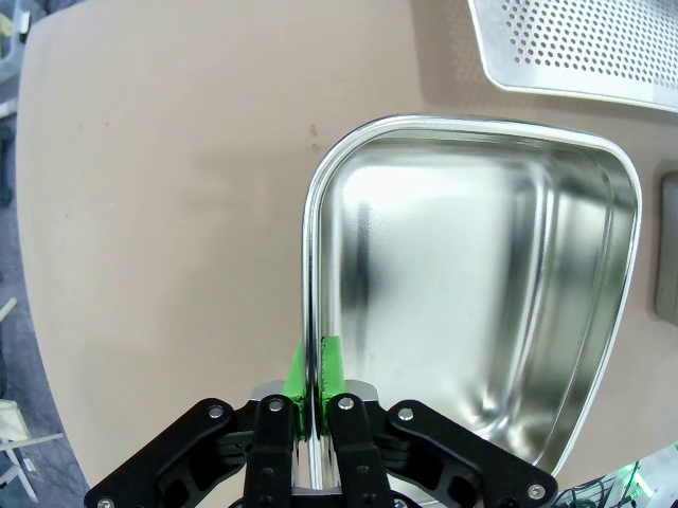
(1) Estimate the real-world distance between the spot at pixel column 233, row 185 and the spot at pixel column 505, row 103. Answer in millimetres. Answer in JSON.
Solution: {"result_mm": 244}
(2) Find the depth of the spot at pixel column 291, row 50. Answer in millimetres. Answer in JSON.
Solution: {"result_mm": 285}
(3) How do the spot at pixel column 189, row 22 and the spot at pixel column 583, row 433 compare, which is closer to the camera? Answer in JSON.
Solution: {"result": "spot at pixel column 189, row 22"}
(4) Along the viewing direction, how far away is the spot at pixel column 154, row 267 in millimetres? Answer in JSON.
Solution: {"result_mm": 313}
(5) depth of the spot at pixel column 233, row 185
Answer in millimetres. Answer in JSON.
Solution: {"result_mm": 303}
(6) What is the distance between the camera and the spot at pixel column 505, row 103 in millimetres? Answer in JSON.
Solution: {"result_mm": 295}
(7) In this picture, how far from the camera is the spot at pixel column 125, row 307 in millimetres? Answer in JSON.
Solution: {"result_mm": 318}
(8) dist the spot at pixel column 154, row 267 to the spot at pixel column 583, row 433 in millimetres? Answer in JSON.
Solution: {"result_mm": 496}
